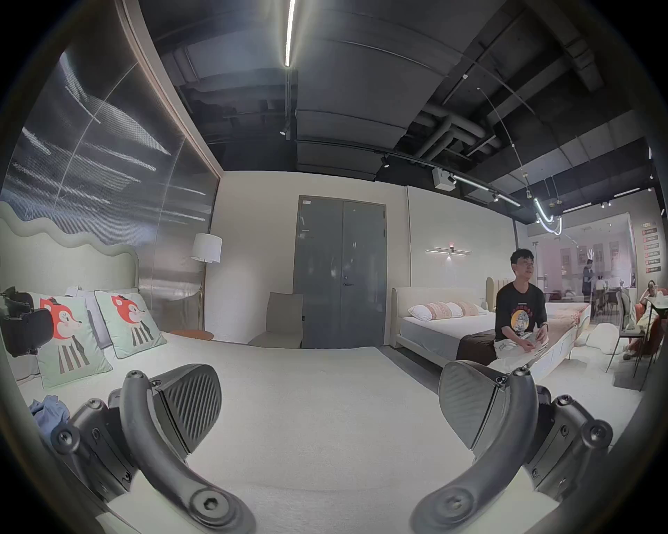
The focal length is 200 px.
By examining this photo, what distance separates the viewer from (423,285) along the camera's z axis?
314.0 centimetres

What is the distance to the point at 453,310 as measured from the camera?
2569 mm

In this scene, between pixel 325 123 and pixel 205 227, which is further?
pixel 205 227

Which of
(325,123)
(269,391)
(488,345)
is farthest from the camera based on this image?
(325,123)

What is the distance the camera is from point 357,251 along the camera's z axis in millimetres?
3030

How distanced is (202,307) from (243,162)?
8.074 ft

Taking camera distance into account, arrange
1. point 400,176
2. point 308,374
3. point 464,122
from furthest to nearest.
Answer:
point 400,176
point 464,122
point 308,374

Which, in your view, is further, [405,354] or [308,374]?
[405,354]

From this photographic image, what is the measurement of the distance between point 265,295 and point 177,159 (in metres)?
2.156

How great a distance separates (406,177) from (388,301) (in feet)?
7.633

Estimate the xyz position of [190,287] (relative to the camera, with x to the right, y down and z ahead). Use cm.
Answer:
(-187.3, 25.6, 214.7)

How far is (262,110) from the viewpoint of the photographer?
244.6 cm

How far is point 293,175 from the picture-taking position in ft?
9.749

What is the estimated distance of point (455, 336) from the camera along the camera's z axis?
5.227 ft

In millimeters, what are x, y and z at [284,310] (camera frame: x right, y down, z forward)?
(-498, 430, 1935)

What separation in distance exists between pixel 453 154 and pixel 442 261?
2.410 meters

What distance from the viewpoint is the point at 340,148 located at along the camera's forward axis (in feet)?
7.908

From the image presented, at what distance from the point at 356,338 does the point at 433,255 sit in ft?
6.409

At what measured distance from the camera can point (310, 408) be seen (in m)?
0.578

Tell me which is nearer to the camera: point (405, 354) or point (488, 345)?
point (488, 345)

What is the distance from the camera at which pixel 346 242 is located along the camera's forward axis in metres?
3.016

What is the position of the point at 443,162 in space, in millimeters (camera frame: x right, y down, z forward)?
(2327, -2255, 3402)

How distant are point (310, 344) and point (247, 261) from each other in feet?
5.050
